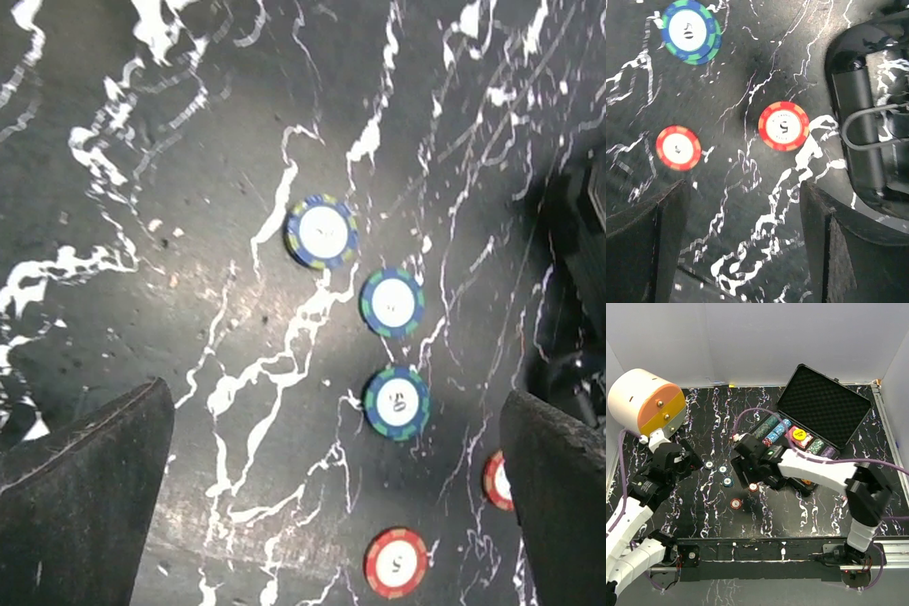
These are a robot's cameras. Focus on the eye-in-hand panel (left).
<question>How far is the red chip at column 396, row 562 from where the picture was taken? Reply in plain English.</question>
<answer>The camera is separated from the red chip at column 396, row 562 by 34.0 cm.</answer>
<question>Check the distance from my fingertips to the blue chip at column 396, row 402. Reply in plain English.</question>
<answer>Right now, the blue chip at column 396, row 402 is 19.1 cm from the gripper tips.</answer>
<question>What side-to-side motion aligns the claw with the red chip at column 396, row 562? Reply in plain English.</question>
<answer>Taken left-right from the claw, the red chip at column 396, row 562 is located 3.5 cm right.</answer>
